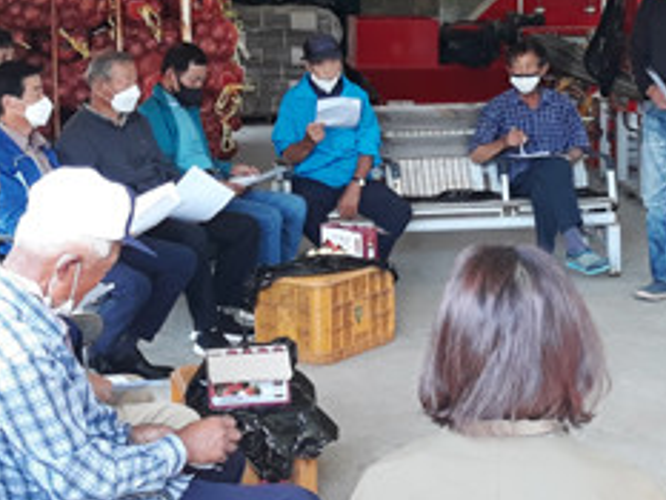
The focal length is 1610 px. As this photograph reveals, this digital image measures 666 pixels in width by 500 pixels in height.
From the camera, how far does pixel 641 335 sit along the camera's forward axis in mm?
6743

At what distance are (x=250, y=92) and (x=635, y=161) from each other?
22.0 feet

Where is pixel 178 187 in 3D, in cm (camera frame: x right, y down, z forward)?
(-58, -23, 601)

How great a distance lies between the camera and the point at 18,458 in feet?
9.45

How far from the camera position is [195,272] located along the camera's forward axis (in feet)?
21.5

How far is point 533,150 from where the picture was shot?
794 cm

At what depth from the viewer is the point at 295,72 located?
17.0 m

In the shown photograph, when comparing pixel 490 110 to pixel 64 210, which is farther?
pixel 490 110

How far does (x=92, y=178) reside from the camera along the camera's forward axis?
308 cm

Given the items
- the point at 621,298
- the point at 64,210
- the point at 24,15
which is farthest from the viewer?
the point at 24,15

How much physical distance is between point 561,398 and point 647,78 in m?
5.29

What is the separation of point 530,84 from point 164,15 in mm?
2273

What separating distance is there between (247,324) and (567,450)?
4.89 metres

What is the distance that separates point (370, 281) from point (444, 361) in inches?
178

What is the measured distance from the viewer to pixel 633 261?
842cm

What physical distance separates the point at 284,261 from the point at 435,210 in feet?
3.63

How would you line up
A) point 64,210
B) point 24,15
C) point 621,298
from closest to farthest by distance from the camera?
1. point 64,210
2. point 621,298
3. point 24,15

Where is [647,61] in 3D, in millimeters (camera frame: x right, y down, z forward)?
(1400, -840, 7163)

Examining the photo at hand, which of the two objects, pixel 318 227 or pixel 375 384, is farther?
pixel 318 227

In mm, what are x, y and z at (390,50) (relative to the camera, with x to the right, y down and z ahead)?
(553, -1936, 15566)

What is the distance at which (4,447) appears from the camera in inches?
113

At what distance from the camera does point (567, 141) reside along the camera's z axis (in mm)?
7940
